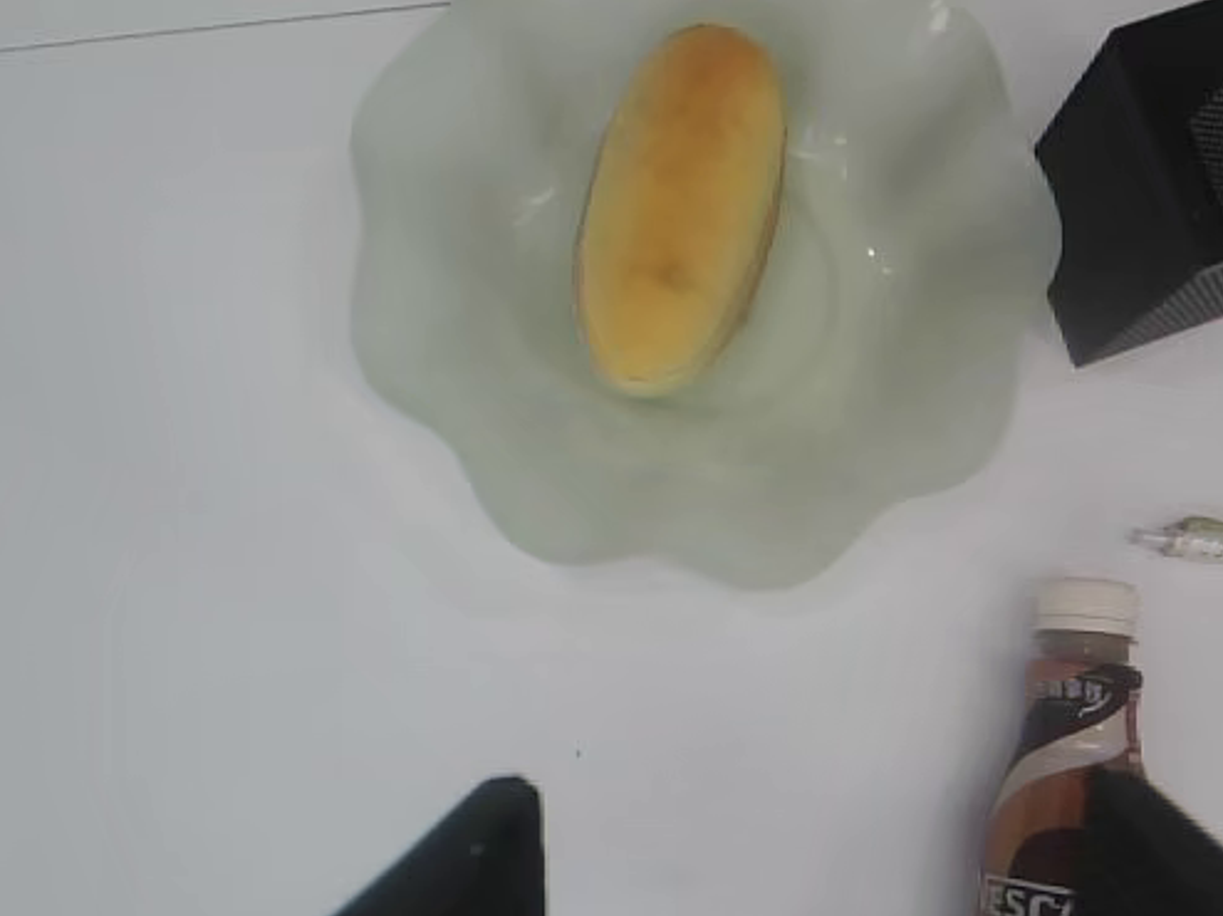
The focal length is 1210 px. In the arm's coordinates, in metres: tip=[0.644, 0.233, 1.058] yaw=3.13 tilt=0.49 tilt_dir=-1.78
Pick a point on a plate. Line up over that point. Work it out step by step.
Plate: at (862, 389)
Spot straight below the gripper: (703, 730)
Offset right in the image ~ 0.052 m
Offset up in the image ~ 0.117 m
Image right, in the arm's axes = (cos(yaw), sin(yaw)) = (cos(3.13), sin(3.13)) = (-1.000, 0.012)
Image up, in the arm's axes = (-sin(yaw), cos(yaw)) = (-0.012, -1.000)
Move = offset right * image right + offset up * image up = 0.052 * (-1.000, 0.012) + 0.117 * (-0.012, -1.000) = (-0.053, -0.116) m
Target = tip + move = (0.644, 0.233) + (-0.053, -0.116) = (0.591, 0.117) m
Length of the move = sqrt((-0.053)**2 + (-0.116)**2) = 0.128 m
Lined up already (within 0.02 m)? 0.128 >= 0.02, so no
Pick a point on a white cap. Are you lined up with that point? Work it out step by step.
White cap: at (1075, 605)
Spot straight below the gripper: (703, 730)
Offset right in the image ~ 0.116 m
Offset up in the image ~ 0.041 m
Image right, in the arm's axes = (cos(yaw), sin(yaw)) = (cos(3.13), sin(3.13)) = (-1.000, 0.012)
Image up, in the arm's axes = (-sin(yaw), cos(yaw)) = (-0.012, -1.000)
Move = offset right * image right + offset up * image up = 0.116 * (-1.000, 0.012) + 0.041 * (-0.012, -1.000) = (-0.116, -0.040) m
Target = tip + move = (0.644, 0.233) + (-0.116, -0.040) = (0.528, 0.193) m
Length of the move = sqrt((-0.116)**2 + (-0.040)**2) = 0.123 m
Lined up (within 0.02 m)? 0.123 >= 0.02, so no
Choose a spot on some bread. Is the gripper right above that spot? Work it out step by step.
Bread: at (684, 191)
Spot straight below the gripper: (703, 730)
Offset right in the image ~ -0.012 m
Offset up in the image ~ 0.160 m
Image right, in the arm's axes = (cos(yaw), sin(yaw)) = (cos(3.13), sin(3.13)) = (-1.000, 0.012)
Image up, in the arm's axes = (-sin(yaw), cos(yaw)) = (-0.012, -1.000)
Move = offset right * image right + offset up * image up = -0.012 * (-1.000, 0.012) + 0.160 * (-0.012, -1.000) = (0.010, -0.160) m
Target = tip + move = (0.644, 0.233) + (0.010, -0.160) = (0.654, 0.073) m
Length of the move = sqrt(0.010**2 + (-0.160)**2) = 0.160 m
Lined up (within 0.02 m)? 0.160 >= 0.02, so no
